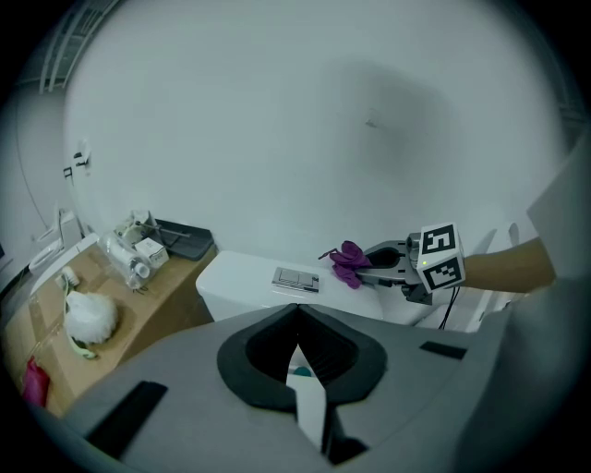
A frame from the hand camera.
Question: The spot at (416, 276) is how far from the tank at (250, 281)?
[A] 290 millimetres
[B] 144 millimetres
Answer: [A]

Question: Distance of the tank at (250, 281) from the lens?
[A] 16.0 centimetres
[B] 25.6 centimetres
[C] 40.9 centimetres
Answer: [B]

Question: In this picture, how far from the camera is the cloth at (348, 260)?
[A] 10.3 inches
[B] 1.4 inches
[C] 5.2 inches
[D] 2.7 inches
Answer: [A]

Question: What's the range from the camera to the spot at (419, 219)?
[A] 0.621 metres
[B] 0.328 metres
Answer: [B]

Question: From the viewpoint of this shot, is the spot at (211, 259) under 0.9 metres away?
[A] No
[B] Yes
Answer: [B]

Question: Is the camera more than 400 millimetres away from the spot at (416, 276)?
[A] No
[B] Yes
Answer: [A]

